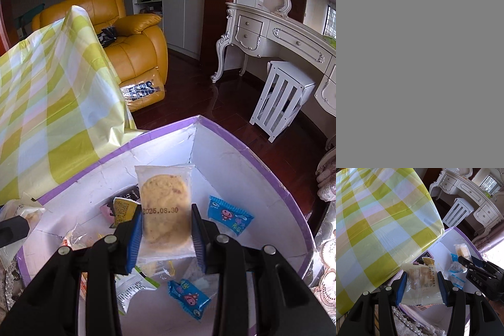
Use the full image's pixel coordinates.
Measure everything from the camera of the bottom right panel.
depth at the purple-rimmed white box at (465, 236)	27.2 cm.
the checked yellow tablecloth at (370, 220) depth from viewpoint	14.7 cm.
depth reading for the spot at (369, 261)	11.6 cm.
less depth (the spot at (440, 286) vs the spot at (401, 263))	The spot at (440, 286).
